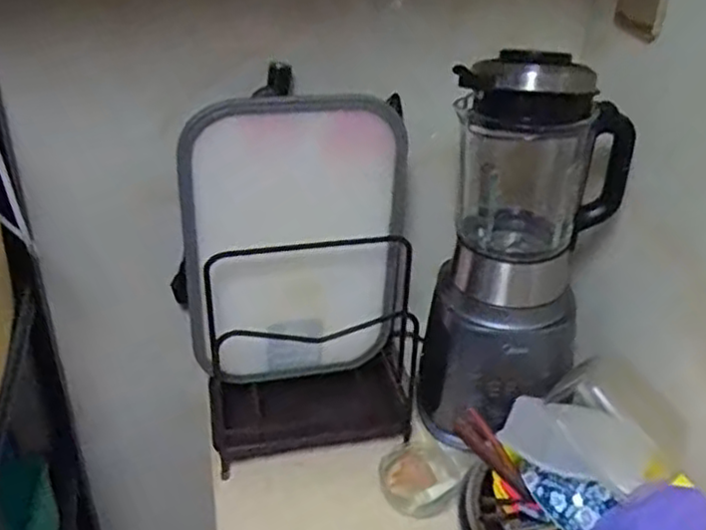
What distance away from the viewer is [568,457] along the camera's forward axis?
2.504ft

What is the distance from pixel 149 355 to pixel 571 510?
0.634 meters

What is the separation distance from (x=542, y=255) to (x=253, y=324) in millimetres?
378

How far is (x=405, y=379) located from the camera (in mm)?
981

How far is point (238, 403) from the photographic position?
3.196ft

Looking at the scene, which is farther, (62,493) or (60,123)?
(62,493)

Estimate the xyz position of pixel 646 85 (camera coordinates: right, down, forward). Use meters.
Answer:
(0.346, -0.212, 0.841)

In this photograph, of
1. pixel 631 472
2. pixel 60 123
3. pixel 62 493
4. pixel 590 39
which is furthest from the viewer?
pixel 62 493

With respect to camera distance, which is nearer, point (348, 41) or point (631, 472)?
point (631, 472)

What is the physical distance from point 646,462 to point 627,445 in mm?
25

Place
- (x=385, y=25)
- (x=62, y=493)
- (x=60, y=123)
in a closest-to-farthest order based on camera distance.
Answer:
1. (x=60, y=123)
2. (x=385, y=25)
3. (x=62, y=493)

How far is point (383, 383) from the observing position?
3.273 ft

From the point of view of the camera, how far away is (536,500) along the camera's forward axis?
0.775 metres

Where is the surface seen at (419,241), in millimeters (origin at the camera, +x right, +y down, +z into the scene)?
(106, -37, 1137)

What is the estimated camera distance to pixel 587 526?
746mm

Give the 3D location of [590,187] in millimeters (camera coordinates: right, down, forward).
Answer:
(283, -92, 850)

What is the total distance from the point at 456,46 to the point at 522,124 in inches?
13.95

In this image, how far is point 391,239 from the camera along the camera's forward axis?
912 millimetres

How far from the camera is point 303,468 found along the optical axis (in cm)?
96.6

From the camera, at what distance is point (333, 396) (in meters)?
0.999

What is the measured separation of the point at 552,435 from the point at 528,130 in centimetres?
33.5

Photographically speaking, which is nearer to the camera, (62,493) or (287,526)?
(287,526)

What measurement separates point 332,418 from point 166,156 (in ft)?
1.371
